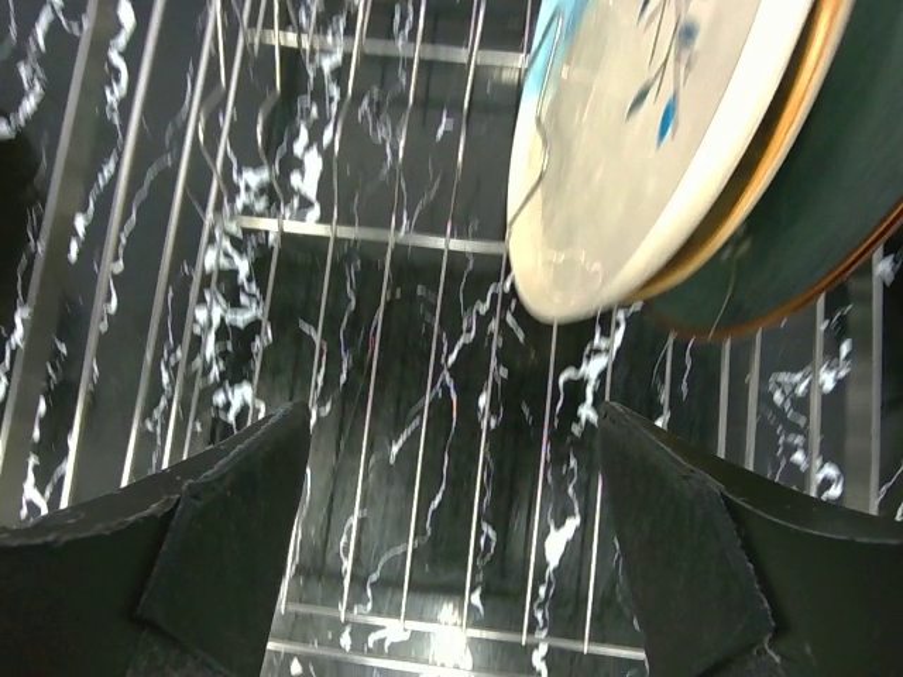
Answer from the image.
<question>Does the tan plate at (x=826, y=24) appear on the right-hand side relative to the gripper? Return a boolean.</question>
<answer>true</answer>
<question>What is the separation between the fingertips and the dish rack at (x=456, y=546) (centimetres)? No need to be exact.</question>
<answer>17 centimeters</answer>
<question>Along the approach axis only, how far from the fingertips to the tan plate at (x=826, y=24) (centimetres)? No need to be exact.</question>
<answer>5 centimeters</answer>
